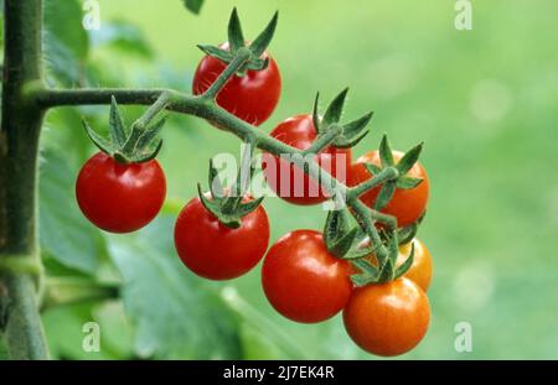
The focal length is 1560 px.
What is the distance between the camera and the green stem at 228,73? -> about 444 mm
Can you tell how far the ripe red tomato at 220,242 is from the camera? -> about 450 mm
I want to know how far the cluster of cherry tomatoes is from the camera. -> about 451 mm
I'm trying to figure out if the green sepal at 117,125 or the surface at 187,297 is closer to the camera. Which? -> the green sepal at 117,125
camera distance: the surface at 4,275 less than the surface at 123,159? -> no
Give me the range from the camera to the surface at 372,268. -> about 454 mm
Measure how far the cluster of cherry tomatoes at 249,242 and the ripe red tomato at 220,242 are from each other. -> about 9 mm
